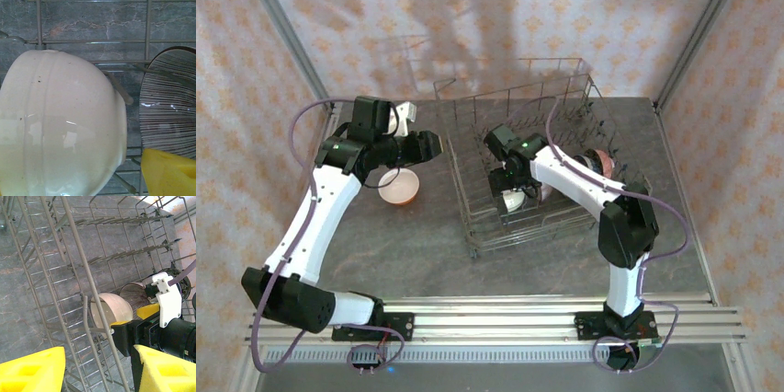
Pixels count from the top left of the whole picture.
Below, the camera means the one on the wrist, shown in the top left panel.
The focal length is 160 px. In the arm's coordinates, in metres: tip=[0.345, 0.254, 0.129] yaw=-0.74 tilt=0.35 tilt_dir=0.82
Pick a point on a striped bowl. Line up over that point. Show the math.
Striped bowl: pixel (174, 110)
Going straight down, the gripper lands at: (78, 156)
Offset right in the image ≈ 0.086 m
Offset up in the image ≈ 0.017 m
Image right, in the arm's axes = (cos(yaw), sin(yaw)) = (cos(-0.74), sin(-0.74)) = (0.738, -0.674)
Image up, in the arm's axes = (-sin(yaw), cos(yaw)) = (0.674, 0.738)
Move = offset right * image right + offset up * image up = 0.086 * (0.738, -0.674) + 0.017 * (0.674, 0.738) = (0.075, -0.045) m
New position = tip + move = (0.345, 0.254) + (0.075, -0.045) = (0.420, 0.209) m
Length of the move = sqrt(0.075^2 + (-0.045)^2) = 0.087 m
Already lined up (within 0.02 m)? 0.087 >= 0.02, so no
